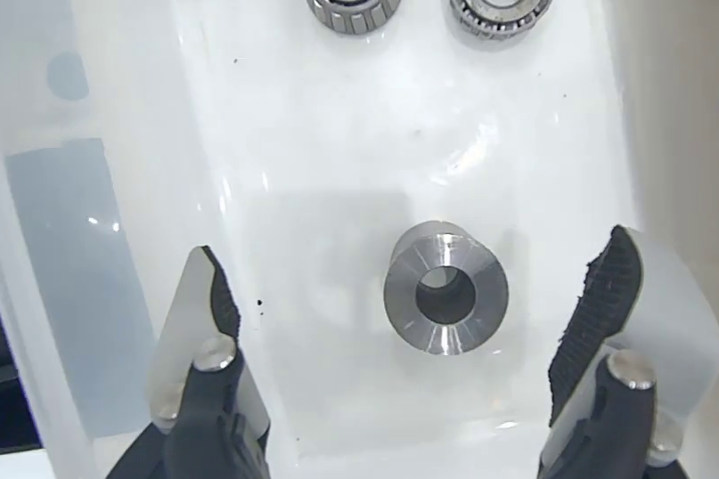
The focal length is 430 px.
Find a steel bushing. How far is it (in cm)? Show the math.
Pixel: (447, 300)
Edge pixels: (393, 251), (493, 332)
Size in pixels = sqrt((493 - 393)^2 + (332 - 251)^2) = 129 px
Real size ≈ 4.0 cm
Distance = focal length * real size / size in pixels = 430 * 4.0 / 129 = 13.3 cm
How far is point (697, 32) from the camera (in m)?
0.126
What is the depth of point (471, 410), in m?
0.184
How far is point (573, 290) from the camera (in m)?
0.176
